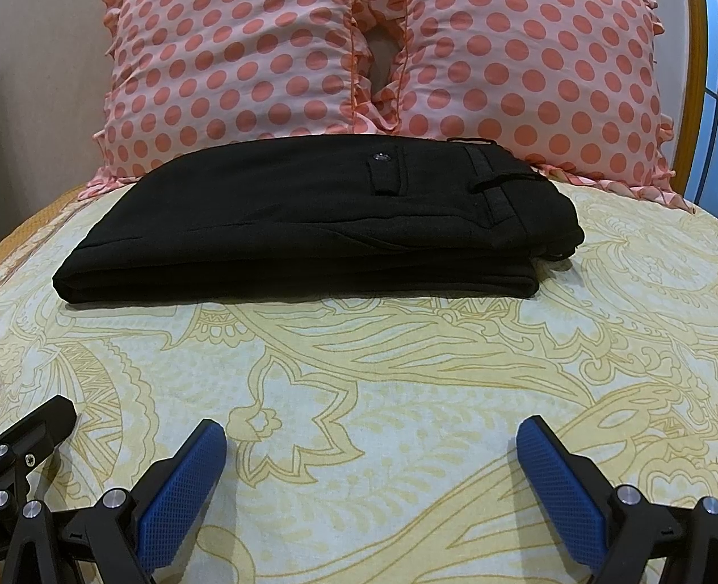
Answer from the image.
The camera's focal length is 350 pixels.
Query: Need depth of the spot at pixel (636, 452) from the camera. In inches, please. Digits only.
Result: 3.5
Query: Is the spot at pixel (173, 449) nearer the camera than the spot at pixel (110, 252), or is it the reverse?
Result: spot at pixel (173, 449)
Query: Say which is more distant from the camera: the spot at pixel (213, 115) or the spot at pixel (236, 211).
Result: spot at pixel (213, 115)
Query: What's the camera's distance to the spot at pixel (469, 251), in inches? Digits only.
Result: 6.5
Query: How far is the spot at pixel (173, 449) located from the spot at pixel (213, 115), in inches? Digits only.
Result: 16.5
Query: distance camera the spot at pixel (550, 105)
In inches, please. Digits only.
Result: 12.5
